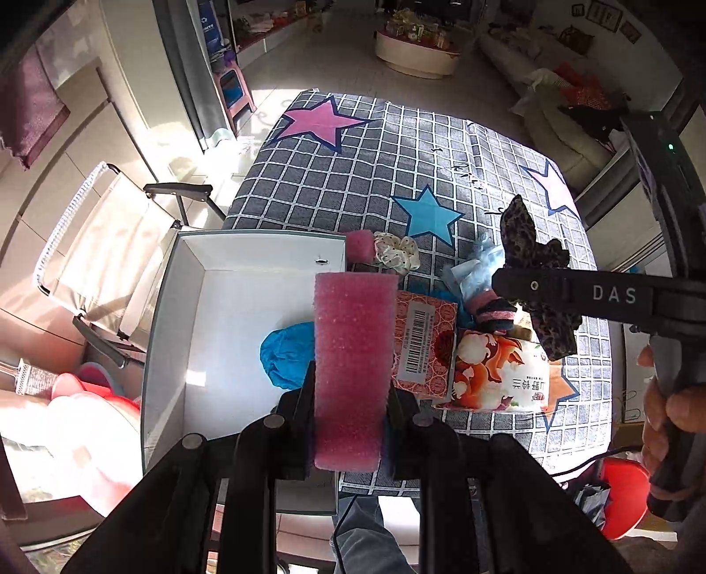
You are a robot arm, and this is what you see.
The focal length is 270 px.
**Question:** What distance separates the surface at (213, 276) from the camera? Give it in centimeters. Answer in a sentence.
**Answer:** Looking through the camera, the surface at (213, 276) is about 35.8 centimeters away.

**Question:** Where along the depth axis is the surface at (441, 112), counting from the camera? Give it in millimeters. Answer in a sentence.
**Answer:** The depth of the surface at (441, 112) is 1467 millimeters.

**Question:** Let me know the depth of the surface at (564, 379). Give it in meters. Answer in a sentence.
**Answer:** From where the picture was taken, the surface at (564, 379) is about 0.332 meters away.

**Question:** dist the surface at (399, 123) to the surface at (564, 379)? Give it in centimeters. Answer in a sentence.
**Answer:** A straight line from the surface at (399, 123) to the surface at (564, 379) would be 62.2 centimeters long.

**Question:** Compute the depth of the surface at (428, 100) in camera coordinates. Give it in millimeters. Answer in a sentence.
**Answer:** The distance between the lens and the surface at (428, 100) is 1525 millimeters.

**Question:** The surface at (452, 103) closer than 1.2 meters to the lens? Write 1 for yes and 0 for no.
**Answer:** 0

